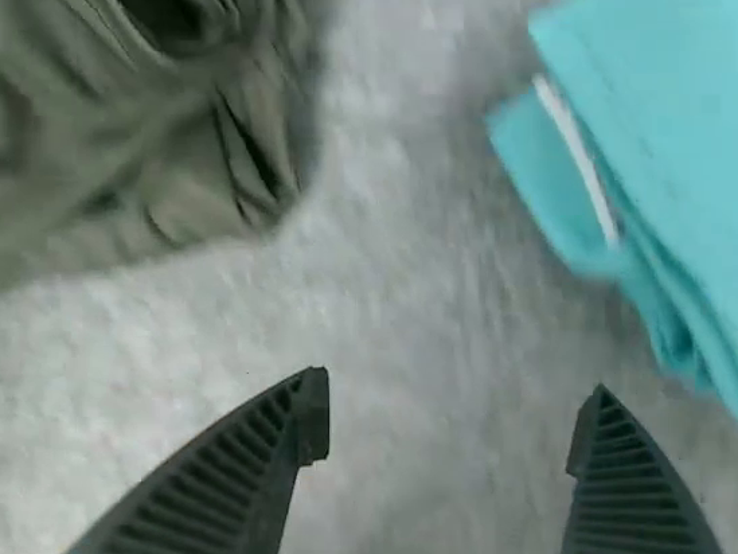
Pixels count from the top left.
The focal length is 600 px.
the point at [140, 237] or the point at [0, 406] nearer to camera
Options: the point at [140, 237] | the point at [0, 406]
the point at [140, 237]
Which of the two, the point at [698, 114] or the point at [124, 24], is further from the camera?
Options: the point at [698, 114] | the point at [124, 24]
the point at [124, 24]
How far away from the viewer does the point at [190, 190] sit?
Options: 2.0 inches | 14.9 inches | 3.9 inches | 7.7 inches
7.7 inches
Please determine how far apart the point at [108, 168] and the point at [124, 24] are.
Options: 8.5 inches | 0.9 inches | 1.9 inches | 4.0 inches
1.9 inches
